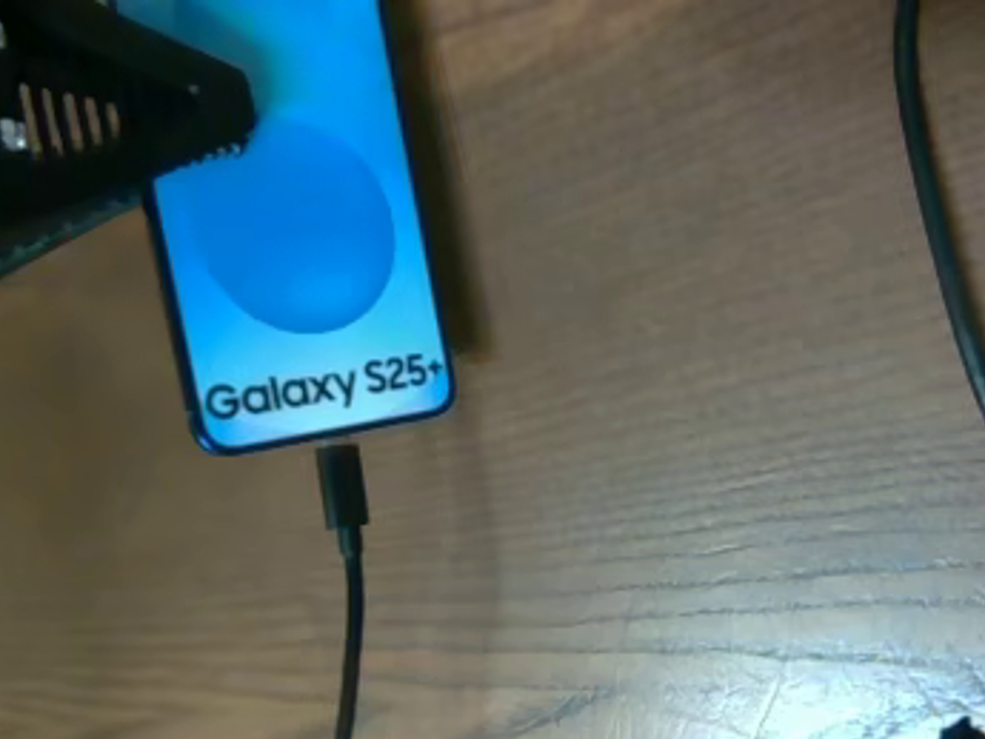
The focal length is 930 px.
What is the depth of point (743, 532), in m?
0.247
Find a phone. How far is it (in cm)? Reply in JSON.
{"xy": [286, 223], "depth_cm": 23.6}
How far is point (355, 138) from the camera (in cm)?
24.0
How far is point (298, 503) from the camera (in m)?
0.325
